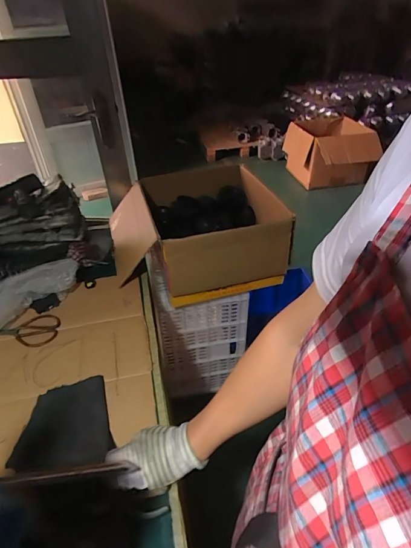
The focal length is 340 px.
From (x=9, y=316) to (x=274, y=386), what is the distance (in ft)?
2.49

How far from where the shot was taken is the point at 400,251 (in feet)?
0.62

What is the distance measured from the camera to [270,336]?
1.345 feet

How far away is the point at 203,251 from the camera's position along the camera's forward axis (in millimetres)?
965

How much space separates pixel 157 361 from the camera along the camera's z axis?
787mm

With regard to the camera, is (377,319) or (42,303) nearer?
(377,319)

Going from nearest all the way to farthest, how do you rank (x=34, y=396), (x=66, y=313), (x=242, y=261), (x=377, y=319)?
(x=377, y=319) < (x=34, y=396) < (x=66, y=313) < (x=242, y=261)

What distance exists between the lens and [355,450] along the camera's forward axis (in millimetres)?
166

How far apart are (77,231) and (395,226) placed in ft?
3.47

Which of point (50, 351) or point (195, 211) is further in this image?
point (195, 211)

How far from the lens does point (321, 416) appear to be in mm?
201

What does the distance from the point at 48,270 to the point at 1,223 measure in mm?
275

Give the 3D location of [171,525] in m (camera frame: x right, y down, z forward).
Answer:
(-0.053, 0.396, 0.538)

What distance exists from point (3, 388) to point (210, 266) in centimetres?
59.0

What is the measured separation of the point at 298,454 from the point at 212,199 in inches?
46.94

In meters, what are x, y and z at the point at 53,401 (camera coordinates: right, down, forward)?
(-0.309, 0.259, 0.695)

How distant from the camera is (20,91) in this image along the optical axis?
2.22 metres

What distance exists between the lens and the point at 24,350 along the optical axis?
80.9 centimetres

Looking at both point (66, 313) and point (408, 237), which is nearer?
point (408, 237)

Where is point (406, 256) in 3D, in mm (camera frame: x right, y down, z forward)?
(109, -9, 185)

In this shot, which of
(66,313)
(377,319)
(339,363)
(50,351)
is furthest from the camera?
(66,313)

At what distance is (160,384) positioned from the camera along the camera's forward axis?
2.432 ft

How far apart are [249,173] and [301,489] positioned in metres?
1.21
